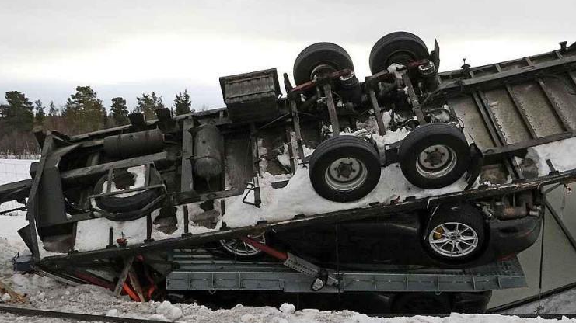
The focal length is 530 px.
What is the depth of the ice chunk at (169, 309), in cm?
488.3
